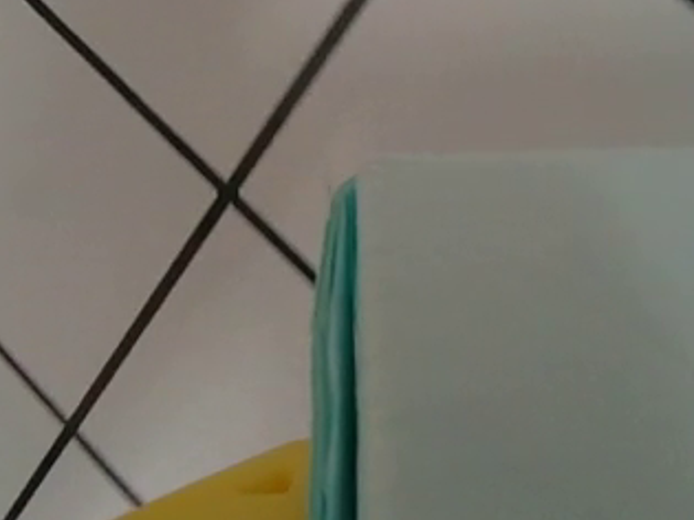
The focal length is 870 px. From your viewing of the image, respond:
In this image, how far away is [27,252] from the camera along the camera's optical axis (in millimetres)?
248

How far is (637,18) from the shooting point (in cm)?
15.2

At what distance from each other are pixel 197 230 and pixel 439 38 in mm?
80

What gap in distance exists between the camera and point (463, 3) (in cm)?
16.6

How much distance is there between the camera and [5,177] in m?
0.242

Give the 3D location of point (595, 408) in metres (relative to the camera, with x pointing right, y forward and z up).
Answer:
(0.012, 0.043, -0.007)

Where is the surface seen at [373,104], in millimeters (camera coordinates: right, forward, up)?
(6, 182, 33)

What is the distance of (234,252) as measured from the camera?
0.212 metres

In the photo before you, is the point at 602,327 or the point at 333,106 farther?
the point at 333,106

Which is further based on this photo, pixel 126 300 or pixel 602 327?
pixel 126 300

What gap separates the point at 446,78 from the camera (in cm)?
17.3

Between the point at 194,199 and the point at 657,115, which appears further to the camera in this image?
the point at 194,199

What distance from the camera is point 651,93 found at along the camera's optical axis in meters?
0.155

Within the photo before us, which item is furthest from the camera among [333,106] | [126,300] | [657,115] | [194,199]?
[126,300]

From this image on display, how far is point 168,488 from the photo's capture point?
0.250 meters

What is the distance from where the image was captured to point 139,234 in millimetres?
225

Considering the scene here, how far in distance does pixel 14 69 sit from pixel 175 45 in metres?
0.055

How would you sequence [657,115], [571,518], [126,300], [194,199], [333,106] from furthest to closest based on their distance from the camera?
[126,300], [194,199], [333,106], [657,115], [571,518]

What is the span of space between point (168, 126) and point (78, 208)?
0.041m

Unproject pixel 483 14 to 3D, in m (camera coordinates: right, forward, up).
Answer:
(0.026, 0.165, 0.048)

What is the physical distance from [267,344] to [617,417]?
177 millimetres

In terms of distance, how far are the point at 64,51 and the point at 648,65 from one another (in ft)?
0.468

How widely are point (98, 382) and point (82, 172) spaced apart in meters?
0.061
